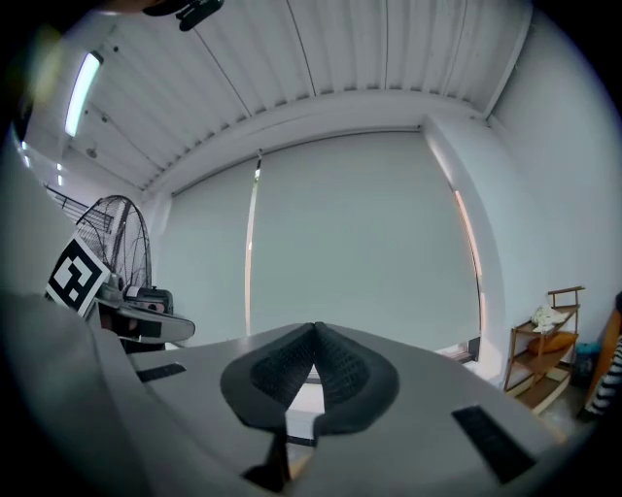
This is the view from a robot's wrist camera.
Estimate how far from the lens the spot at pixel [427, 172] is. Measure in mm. 1155 mm
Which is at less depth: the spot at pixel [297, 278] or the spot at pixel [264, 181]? The spot at pixel [297, 278]
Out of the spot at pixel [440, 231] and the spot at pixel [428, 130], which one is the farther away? The spot at pixel [428, 130]
